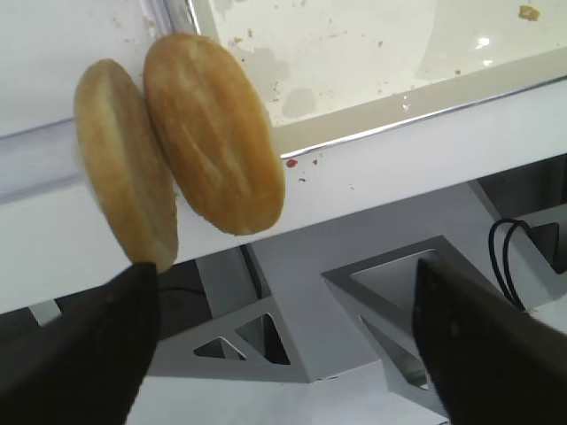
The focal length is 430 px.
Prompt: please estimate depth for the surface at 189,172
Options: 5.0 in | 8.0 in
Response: 8.0 in

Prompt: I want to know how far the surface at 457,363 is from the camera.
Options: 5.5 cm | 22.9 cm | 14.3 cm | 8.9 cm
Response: 8.9 cm

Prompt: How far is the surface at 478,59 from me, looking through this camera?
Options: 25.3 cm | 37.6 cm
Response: 25.3 cm

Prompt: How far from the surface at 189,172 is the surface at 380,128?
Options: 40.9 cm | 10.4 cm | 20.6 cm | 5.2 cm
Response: 10.4 cm

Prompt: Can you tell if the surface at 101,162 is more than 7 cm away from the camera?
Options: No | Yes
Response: Yes

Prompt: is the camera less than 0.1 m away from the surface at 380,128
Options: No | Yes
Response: No

